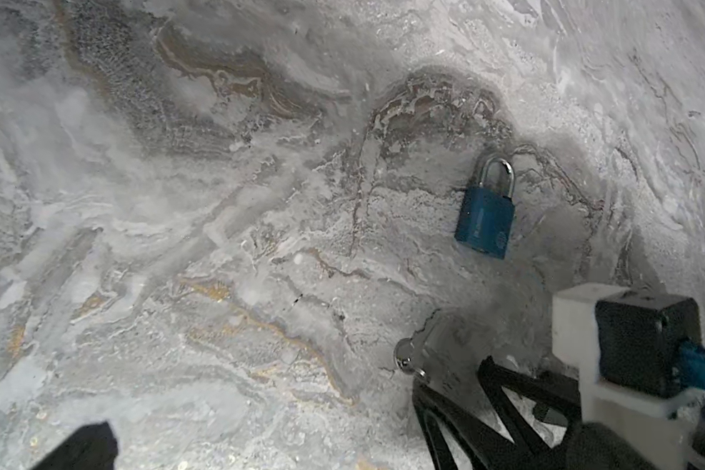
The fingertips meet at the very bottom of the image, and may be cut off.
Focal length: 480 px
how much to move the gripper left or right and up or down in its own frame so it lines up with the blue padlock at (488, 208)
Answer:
3.6 in to the right and 2.4 in down.
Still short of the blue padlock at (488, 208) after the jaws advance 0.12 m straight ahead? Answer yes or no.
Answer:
Yes.
